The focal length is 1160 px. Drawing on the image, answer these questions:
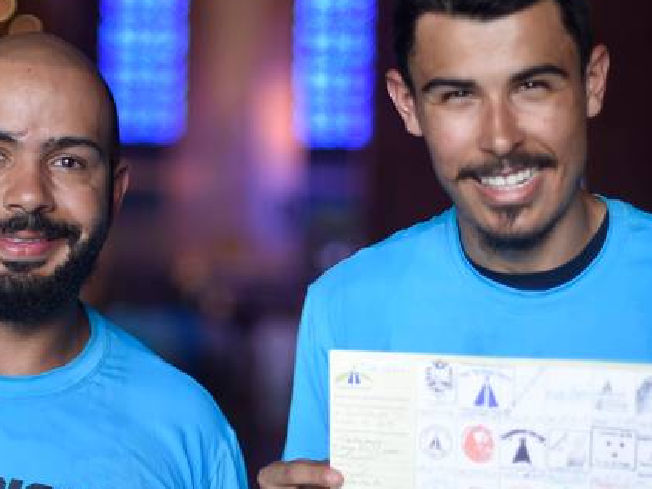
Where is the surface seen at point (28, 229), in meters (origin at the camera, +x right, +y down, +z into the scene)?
(-0.43, -0.02, 1.67)

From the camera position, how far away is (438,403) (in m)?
1.46

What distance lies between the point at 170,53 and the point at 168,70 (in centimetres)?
42

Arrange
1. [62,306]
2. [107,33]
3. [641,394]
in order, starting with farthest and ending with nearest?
1. [107,33]
2. [62,306]
3. [641,394]

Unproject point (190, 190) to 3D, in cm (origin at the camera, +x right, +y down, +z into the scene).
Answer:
(-312, -124, 2665)

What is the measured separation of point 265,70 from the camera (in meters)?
26.8

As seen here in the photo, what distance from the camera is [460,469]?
1.46 metres

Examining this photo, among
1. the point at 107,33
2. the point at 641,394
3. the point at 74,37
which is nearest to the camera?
the point at 641,394

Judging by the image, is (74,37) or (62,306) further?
(74,37)

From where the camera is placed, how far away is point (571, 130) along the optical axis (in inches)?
64.0

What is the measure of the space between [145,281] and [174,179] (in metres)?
2.75

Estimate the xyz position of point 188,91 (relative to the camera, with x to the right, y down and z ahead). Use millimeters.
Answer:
(-3222, -3572, 27330)

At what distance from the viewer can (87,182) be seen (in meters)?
1.72

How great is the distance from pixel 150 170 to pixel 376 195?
731 inches

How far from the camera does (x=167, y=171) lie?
27473mm

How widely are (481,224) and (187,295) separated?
2083 cm

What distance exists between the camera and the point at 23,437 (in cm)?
164

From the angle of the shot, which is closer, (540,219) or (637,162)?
(540,219)

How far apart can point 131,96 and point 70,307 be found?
2705 centimetres

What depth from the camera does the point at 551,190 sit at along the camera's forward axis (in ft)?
5.30

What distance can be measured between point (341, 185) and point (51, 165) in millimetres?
26084

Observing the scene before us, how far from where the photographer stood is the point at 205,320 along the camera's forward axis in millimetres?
17251
